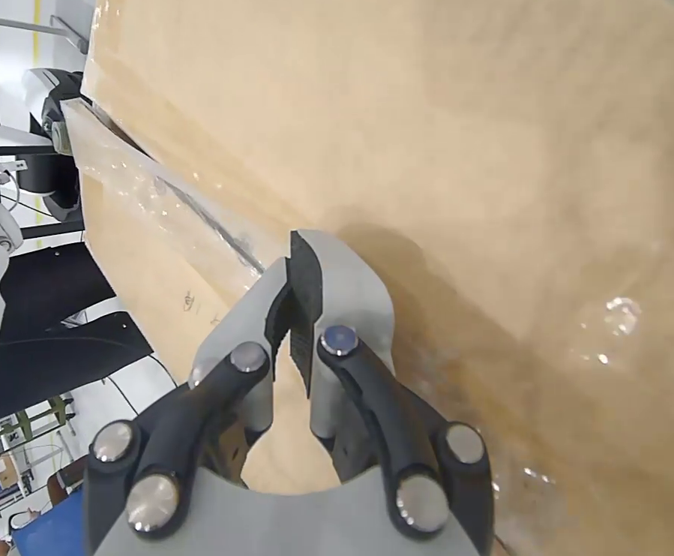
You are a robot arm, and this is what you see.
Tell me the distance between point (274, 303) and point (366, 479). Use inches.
2.0 in

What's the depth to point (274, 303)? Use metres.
0.102 m

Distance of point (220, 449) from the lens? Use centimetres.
7.5 cm

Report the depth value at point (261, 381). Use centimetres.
8.2 cm

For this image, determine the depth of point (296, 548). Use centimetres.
5.8 cm

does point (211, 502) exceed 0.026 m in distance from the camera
yes

